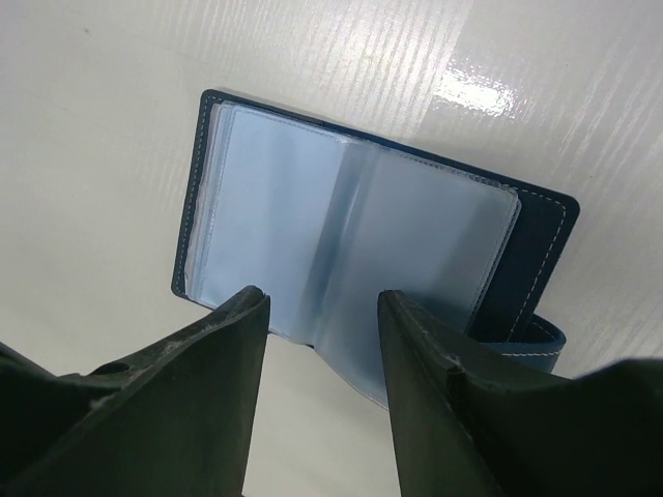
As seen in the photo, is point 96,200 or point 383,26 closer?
point 383,26

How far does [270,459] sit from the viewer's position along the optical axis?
0.232 metres

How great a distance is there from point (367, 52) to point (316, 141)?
0.042 m

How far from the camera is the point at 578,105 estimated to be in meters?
0.153

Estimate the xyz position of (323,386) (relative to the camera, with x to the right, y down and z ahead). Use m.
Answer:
(-0.005, 0.071, 0.212)

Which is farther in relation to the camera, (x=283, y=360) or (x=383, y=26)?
(x=283, y=360)

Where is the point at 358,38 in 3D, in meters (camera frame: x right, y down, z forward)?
(0.010, -0.085, 0.165)

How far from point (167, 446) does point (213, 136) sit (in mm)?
137

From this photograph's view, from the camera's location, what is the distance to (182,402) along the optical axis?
2.65 inches

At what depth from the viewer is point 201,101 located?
0.177 meters

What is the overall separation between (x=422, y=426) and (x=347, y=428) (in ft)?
0.465

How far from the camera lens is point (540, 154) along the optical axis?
0.160 m

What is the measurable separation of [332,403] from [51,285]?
0.580 feet

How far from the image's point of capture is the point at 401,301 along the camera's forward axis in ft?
0.404

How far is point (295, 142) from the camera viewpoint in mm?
168

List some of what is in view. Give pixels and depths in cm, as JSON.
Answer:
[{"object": "card holder", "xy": [352, 228], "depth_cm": 17.1}]

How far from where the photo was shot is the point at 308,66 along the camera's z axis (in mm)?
172

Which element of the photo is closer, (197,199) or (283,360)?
(197,199)
